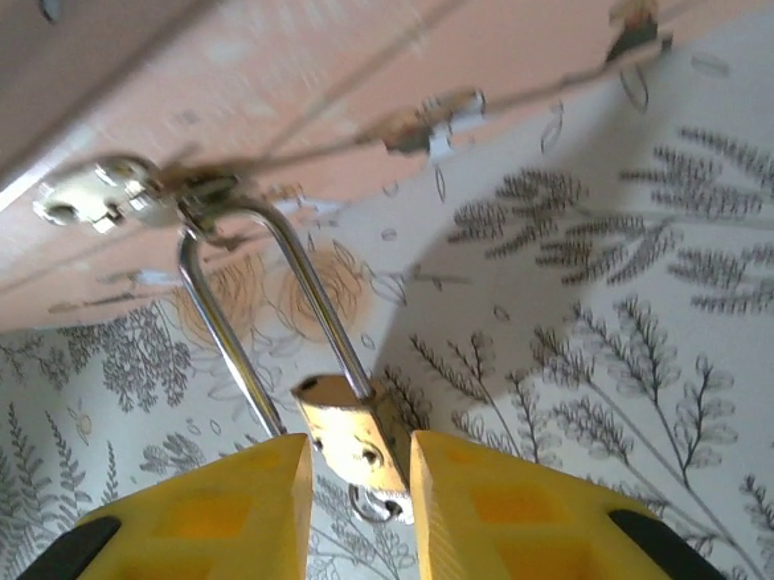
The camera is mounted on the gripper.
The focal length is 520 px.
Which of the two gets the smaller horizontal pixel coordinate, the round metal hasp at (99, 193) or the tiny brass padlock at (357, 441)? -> the round metal hasp
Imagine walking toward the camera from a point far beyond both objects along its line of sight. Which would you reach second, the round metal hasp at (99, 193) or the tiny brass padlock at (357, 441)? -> the round metal hasp
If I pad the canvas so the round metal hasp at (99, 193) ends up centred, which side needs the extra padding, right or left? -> left
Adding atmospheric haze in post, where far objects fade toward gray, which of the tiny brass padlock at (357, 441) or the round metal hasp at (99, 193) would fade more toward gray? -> the tiny brass padlock
